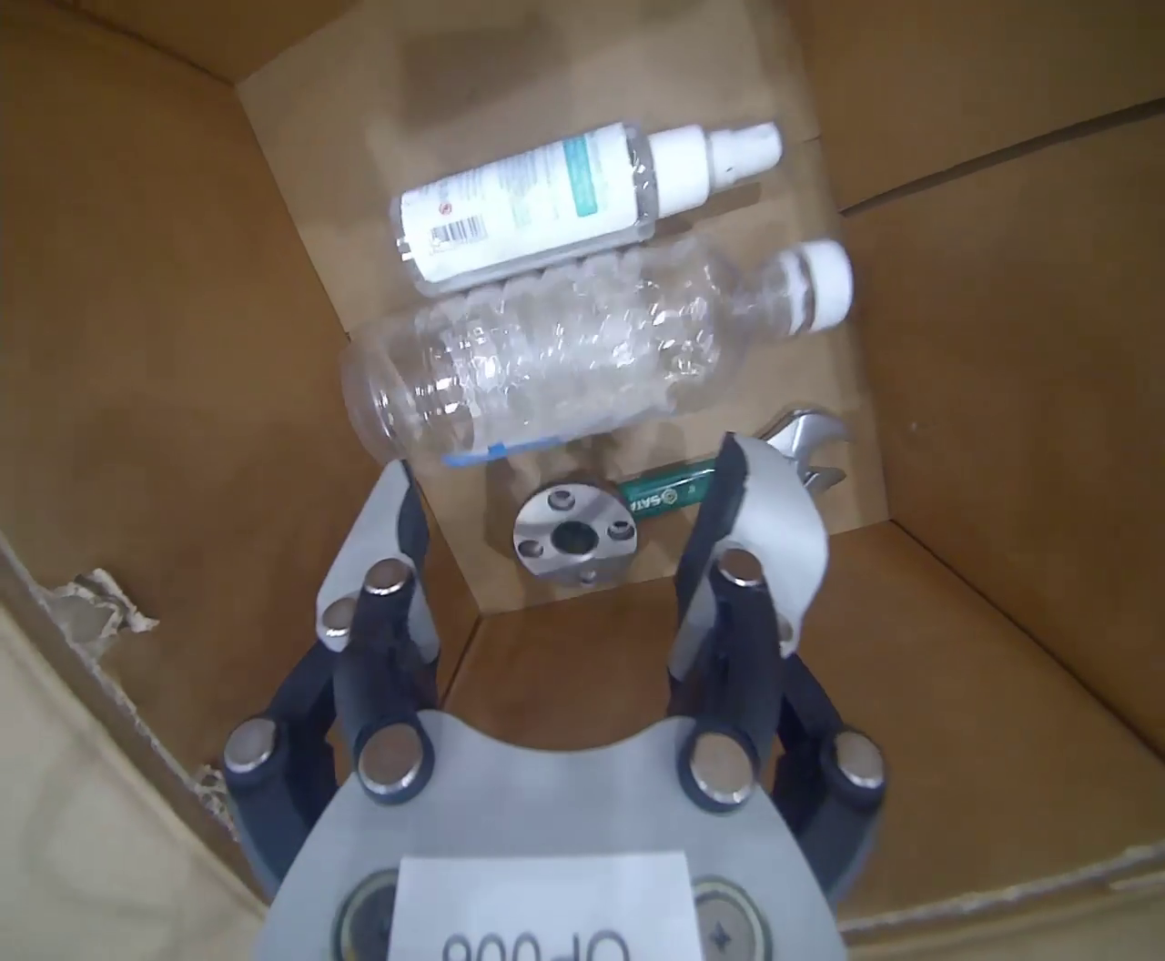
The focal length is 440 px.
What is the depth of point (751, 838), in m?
0.049
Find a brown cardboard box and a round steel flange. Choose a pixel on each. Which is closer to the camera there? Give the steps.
Brown cardboard box: pixel (137, 317), depth ≈ 12.1 cm
Round steel flange: pixel (573, 538), depth ≈ 19.9 cm
Depths: 12.1 < 19.9
Answer: brown cardboard box
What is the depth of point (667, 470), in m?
0.208
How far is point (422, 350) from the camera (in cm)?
15.4
